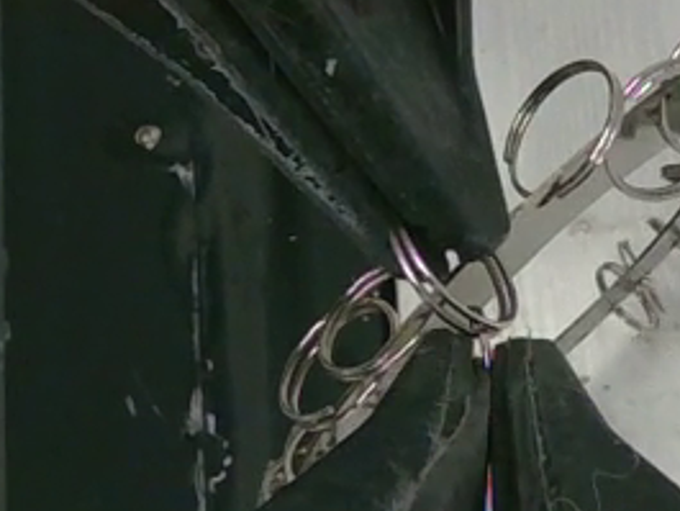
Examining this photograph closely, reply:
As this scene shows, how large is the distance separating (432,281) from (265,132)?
29 millimetres

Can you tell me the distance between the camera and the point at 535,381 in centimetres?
12.0

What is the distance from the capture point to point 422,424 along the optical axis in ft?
0.354

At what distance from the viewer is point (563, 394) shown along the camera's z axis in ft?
0.376

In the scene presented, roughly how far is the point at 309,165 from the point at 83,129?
26.1 centimetres

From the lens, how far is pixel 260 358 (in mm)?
357

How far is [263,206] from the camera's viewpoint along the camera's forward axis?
36.2 cm

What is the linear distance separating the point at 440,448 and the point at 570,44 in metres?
0.249

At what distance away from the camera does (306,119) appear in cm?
14.1

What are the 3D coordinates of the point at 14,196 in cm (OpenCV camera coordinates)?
(-10.8, -2.0, 39.7)

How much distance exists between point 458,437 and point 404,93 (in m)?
0.048

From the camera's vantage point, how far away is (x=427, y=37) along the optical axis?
0.151m

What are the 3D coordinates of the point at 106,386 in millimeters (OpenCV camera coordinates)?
(-73, 42, 376)

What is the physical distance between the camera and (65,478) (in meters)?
0.378

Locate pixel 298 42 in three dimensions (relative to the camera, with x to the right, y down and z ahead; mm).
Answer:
(-4, -25, 132)

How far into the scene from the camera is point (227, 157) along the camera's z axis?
1.208ft

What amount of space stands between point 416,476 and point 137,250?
0.292m
